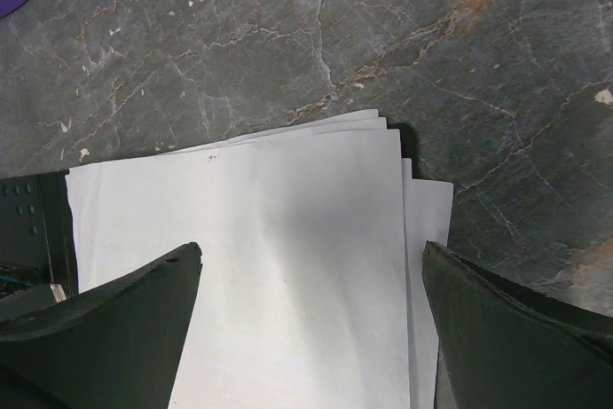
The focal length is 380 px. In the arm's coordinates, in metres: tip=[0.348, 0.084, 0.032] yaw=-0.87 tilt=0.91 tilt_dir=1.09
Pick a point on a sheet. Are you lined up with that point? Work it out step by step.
Sheet: pixel (287, 203)
Spot straight below the gripper: (334, 242)
Offset right in the image ~ -0.023 m
Offset up in the image ~ 0.017 m
Image right, in the arm's axes = (cos(yaw), sin(yaw)) = (cos(-0.87), sin(-0.87)) = (0.645, -0.764)
Image up, in the arm's axes = (-sin(yaw), cos(yaw)) = (0.764, 0.645)
Move = offset right * image right + offset up * image up = -0.023 * (0.645, -0.764) + 0.017 * (0.764, 0.645) = (-0.002, 0.029) m
Target = tip + move = (0.348, 0.084) + (-0.002, 0.029) = (0.346, 0.113) m
Distance to move = sqrt((-0.002)**2 + 0.029**2) = 0.029 m
Lined up (within 0.02 m)? 0.029 >= 0.02, so no
